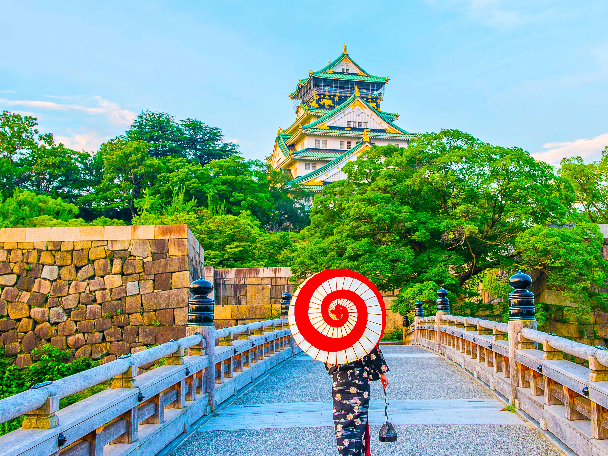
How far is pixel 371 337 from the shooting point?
433 centimetres

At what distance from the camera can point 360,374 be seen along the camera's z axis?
14.8ft

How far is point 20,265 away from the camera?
1413cm

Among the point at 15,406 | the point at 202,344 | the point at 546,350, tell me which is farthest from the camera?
the point at 202,344

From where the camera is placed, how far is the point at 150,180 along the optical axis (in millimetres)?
32890

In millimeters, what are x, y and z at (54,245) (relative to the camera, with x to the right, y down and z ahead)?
(-5770, 403, 14139)

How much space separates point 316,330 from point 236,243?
2016cm

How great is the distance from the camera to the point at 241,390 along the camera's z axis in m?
8.60

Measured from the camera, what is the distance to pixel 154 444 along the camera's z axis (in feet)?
16.3

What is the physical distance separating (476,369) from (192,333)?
4718mm

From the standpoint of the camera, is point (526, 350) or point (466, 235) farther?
point (466, 235)

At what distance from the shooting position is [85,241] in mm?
14136

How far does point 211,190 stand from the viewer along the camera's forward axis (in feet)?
99.9

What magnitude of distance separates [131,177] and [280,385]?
25864mm

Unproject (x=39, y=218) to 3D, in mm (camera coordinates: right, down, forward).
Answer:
(-10060, -383, 23251)

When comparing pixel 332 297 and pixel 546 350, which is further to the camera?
pixel 546 350

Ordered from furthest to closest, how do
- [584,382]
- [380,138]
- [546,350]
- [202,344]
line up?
[380,138]
[202,344]
[546,350]
[584,382]

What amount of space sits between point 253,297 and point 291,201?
16339mm

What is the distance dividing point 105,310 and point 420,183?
10822 millimetres

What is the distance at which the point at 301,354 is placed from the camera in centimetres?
1543

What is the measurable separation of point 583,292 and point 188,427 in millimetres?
15281

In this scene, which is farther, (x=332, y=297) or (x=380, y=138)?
(x=380, y=138)

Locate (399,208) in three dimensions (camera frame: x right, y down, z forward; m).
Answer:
(3.10, -0.64, 18.93)
